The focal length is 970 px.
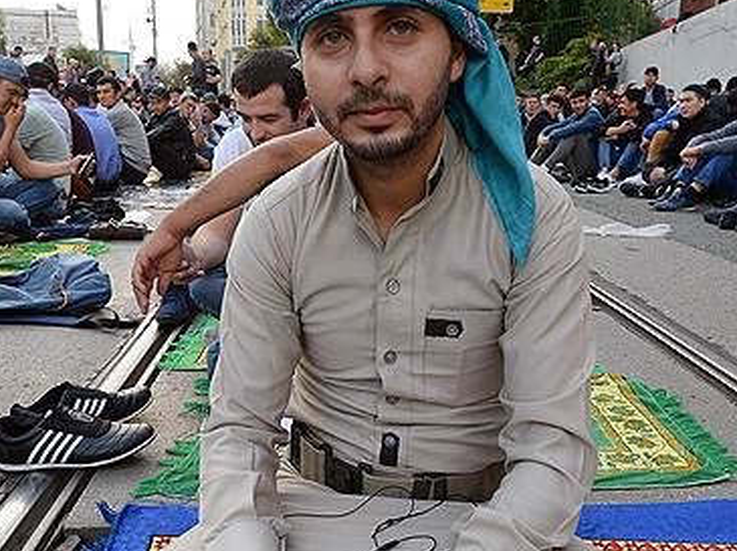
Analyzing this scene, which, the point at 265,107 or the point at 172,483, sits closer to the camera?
the point at 172,483

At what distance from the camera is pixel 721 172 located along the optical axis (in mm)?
11195

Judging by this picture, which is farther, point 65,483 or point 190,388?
point 190,388

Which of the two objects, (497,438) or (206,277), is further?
(206,277)

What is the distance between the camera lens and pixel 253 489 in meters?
1.78

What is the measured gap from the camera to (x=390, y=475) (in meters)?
1.94

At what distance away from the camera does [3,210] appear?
25.4ft

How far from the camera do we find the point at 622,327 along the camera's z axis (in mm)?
5071

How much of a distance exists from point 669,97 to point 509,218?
16452mm

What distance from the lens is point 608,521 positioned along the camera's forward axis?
2.74 m

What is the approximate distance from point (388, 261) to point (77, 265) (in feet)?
13.0

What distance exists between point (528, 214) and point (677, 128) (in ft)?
39.0

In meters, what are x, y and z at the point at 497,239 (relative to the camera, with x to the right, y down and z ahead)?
(0.24, -0.07, 1.82)

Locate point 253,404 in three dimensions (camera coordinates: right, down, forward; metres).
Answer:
(-0.22, 0.25, 1.88)

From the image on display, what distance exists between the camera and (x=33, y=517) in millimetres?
2737

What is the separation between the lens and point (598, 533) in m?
2.65

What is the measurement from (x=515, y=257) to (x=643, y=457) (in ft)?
5.58

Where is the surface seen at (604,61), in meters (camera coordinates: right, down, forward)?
(5.34, -4.78, 22.33)

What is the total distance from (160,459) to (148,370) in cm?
106

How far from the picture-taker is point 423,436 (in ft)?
6.26

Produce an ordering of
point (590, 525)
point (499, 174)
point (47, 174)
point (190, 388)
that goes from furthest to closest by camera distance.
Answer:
point (47, 174) > point (190, 388) > point (590, 525) > point (499, 174)

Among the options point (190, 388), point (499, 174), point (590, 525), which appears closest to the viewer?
point (499, 174)

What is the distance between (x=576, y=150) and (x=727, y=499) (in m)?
13.3
